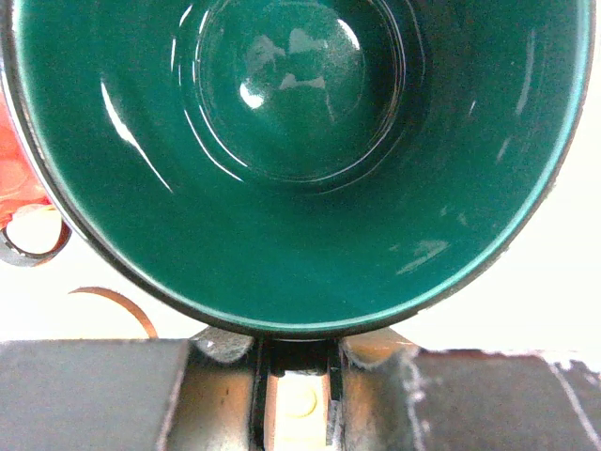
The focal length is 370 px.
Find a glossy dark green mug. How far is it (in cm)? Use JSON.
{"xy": [301, 169], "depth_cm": 15.0}
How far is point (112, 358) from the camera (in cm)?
3.3
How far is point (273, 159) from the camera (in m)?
0.150
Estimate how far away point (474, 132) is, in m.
0.100
